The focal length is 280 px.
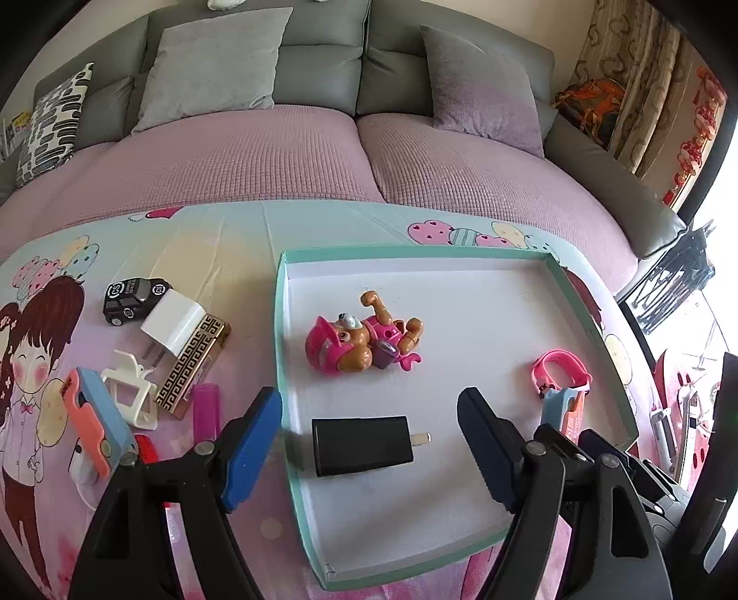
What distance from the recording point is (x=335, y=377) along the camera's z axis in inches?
7.51

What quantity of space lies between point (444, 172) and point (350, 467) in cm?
46.2

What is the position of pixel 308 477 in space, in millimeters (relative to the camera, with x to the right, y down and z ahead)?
(-36, 97, 150)

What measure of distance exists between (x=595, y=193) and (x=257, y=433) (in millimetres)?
1049

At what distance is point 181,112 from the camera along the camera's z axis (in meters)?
0.448

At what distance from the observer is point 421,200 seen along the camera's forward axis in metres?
0.403

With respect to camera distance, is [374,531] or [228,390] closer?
[374,531]

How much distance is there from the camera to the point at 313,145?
1.402ft

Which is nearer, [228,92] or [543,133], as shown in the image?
[228,92]

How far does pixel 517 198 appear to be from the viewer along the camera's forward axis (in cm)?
43.2

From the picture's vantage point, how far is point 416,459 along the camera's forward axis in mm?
166

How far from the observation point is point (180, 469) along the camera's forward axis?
6.2cm

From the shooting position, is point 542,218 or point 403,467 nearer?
point 403,467

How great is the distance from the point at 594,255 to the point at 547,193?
17.9cm

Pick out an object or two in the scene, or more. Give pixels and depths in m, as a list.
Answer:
- black charger [362,446]: 0.133 m
- tray [461,251]: 0.253 m

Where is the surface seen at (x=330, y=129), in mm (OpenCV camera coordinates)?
(-79, -399, 502)

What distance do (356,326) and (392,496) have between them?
112 millimetres

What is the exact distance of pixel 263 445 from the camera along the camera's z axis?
89mm
